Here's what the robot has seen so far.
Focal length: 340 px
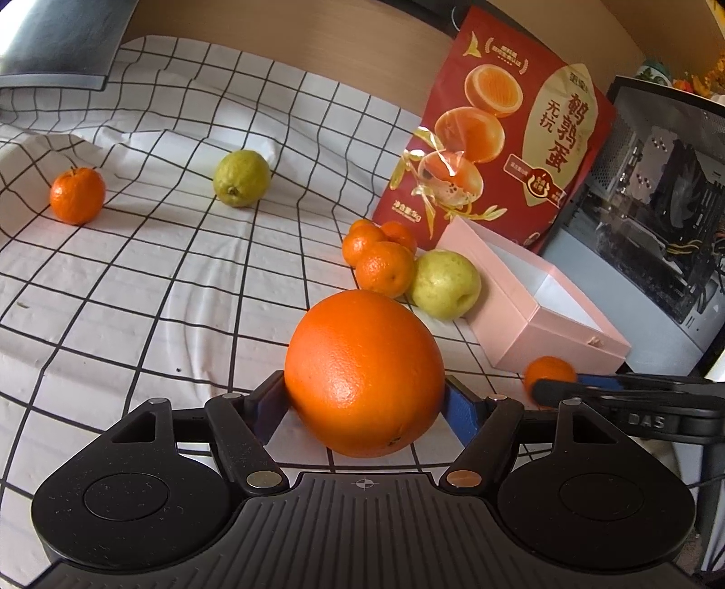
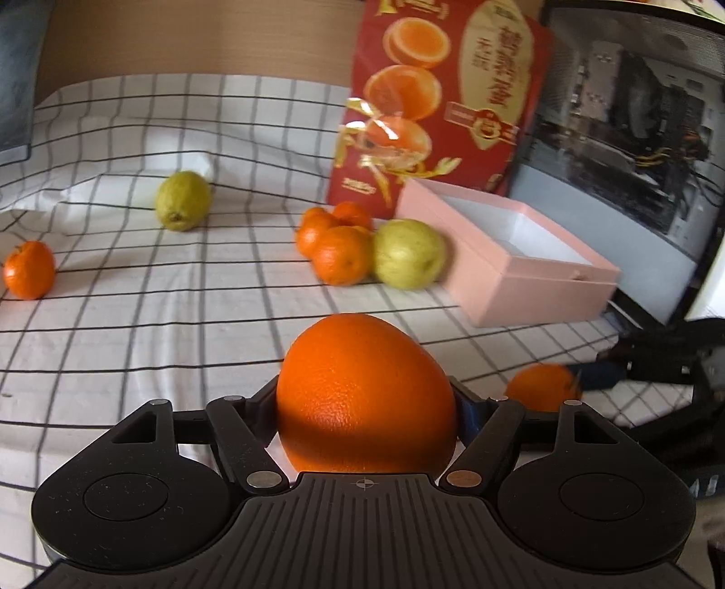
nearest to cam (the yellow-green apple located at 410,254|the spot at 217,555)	spot at 217,555
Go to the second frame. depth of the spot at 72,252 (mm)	228
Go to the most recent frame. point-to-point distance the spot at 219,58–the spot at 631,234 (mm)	551
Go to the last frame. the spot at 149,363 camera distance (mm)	164
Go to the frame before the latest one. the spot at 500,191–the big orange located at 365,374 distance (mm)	374
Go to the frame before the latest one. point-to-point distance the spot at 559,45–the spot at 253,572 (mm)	655
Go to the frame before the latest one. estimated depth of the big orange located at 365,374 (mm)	113
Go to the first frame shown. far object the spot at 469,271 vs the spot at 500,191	spot at 500,191
